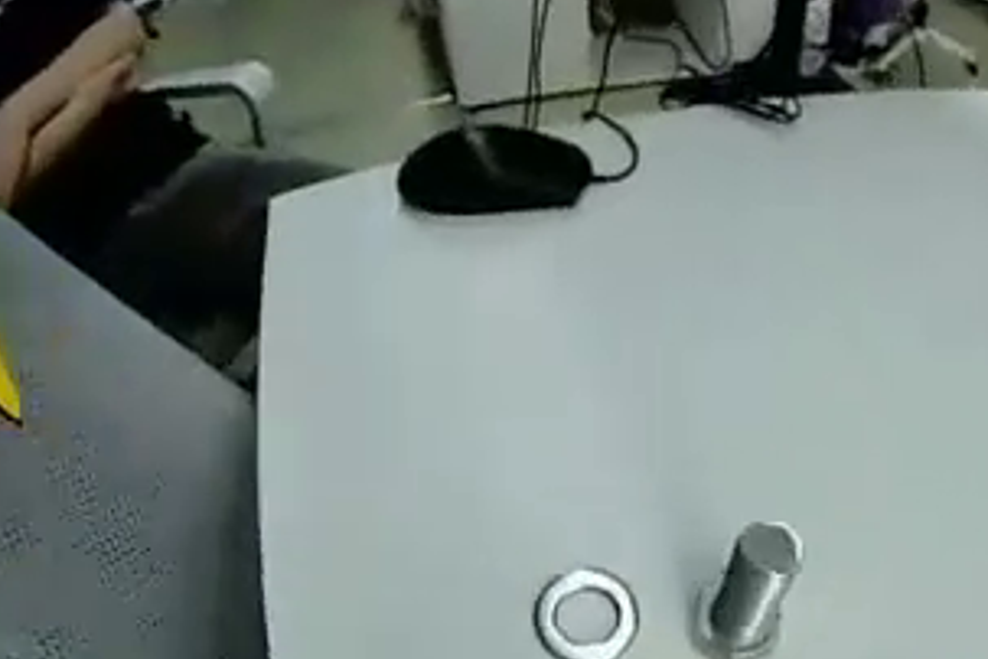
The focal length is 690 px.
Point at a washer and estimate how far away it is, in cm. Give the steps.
Pixel: (591, 654)
Edge pixels: (551, 583), (621, 652)
Size in the image = √((621 - 551)² + (652 - 583)²) = 98 px
Real size ≈ 3.5 cm
Distance = focal length · real size / size in the image = 690 · 3.5 / 98 = 24.6 cm
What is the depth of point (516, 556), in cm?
25.2
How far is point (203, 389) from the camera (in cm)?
28.9
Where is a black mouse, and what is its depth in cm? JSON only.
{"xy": [474, 171], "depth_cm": 37.0}
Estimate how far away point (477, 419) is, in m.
0.291
